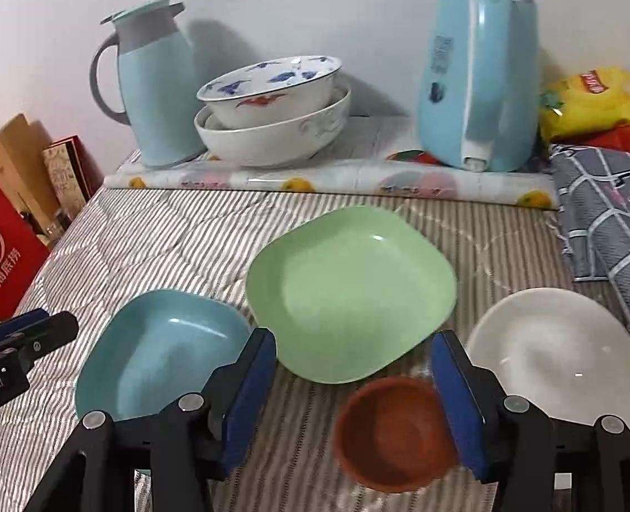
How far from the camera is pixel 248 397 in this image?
0.09 metres

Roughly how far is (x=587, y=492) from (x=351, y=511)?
16.8 centimetres

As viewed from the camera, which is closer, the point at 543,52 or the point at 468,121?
the point at 468,121

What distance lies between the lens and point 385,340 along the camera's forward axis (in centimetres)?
24.5

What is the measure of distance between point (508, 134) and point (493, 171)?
4.5 centimetres

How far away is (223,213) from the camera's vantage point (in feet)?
1.23

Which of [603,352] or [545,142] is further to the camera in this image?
[545,142]

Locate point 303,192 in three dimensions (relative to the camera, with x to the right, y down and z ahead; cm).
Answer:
(-1.3, -6.8, 36.5)

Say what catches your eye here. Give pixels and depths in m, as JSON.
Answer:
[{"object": "green plate", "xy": [347, 293], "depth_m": 0.278}, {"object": "teal jug", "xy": [152, 86], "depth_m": 0.386}, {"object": "small brown bowl", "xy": [392, 439], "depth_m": 0.191}, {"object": "blue electric kettle", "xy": [481, 81], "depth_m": 0.224}, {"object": "white bowl", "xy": [559, 355], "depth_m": 0.177}, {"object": "bed", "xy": [291, 511], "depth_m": 0.173}]

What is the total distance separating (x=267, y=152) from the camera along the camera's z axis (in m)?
0.35

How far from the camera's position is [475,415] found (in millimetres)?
69

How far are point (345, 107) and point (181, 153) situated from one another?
24.9 centimetres

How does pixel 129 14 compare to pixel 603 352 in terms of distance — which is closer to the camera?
pixel 603 352

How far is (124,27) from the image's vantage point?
0.33 meters

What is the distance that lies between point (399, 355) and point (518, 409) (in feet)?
0.49

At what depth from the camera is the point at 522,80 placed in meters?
0.26

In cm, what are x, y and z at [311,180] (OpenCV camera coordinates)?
(-0.4, -7.8, 35.5)

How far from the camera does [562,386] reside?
172mm
